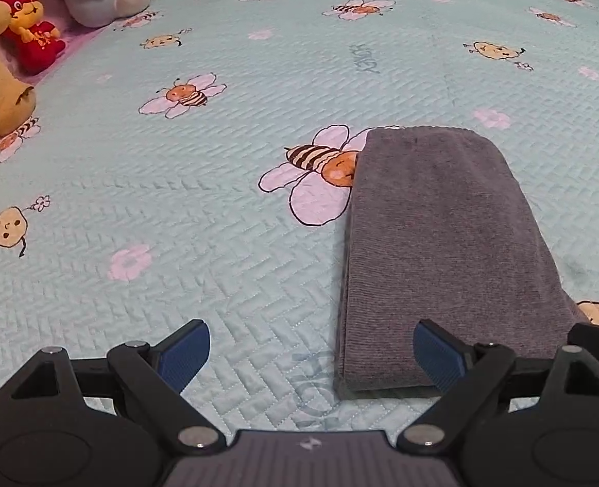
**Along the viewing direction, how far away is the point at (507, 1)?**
Its depth is about 78.4 cm.

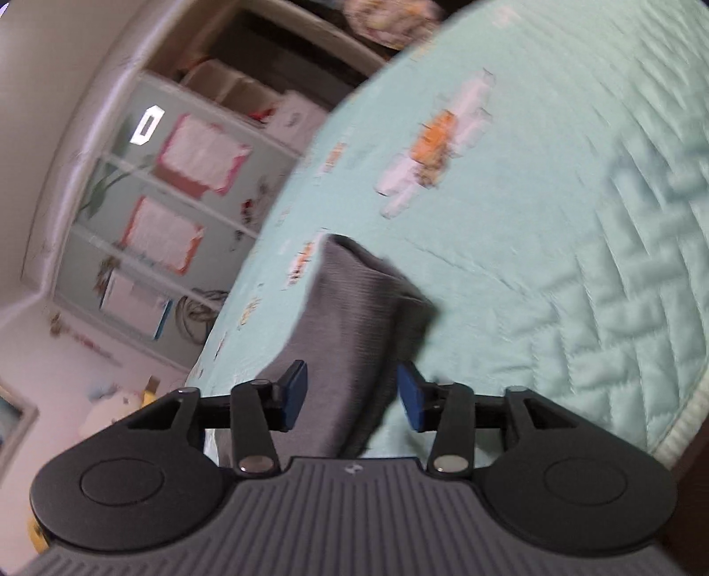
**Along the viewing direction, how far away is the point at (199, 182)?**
Its depth is about 218.3 cm.

